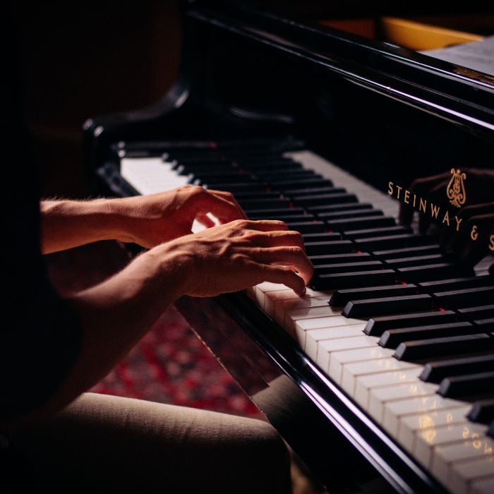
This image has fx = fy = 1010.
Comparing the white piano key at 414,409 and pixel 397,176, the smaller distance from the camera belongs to the white piano key at 414,409.
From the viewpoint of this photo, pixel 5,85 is 730 mm away.
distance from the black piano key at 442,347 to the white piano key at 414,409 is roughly 85 mm
